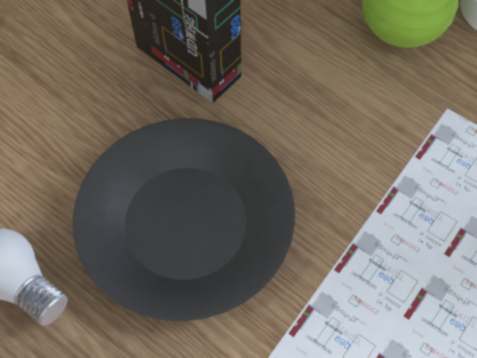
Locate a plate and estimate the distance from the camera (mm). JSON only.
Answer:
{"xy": [183, 219], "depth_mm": 549}

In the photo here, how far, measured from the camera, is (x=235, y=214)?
0.550m

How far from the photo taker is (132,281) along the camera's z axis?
1.700 feet

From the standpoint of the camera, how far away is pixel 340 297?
52.3 centimetres

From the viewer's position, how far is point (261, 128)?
59.0 cm

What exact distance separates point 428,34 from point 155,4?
0.221 metres

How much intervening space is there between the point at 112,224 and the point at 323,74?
0.717 ft

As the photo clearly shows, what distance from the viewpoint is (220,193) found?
55.8 cm

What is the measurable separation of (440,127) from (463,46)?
88mm

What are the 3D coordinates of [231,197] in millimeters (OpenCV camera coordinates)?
(-5, 14, 557)

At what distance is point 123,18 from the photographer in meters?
0.644

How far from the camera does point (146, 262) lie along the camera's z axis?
53.3cm

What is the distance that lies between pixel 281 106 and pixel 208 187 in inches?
3.83

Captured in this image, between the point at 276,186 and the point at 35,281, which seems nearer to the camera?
the point at 35,281

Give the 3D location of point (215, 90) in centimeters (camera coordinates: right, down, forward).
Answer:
(-1.9, -7.2, 58.9)

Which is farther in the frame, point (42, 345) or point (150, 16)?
point (150, 16)

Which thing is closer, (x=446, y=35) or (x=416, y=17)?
(x=416, y=17)

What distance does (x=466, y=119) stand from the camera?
59.1 cm
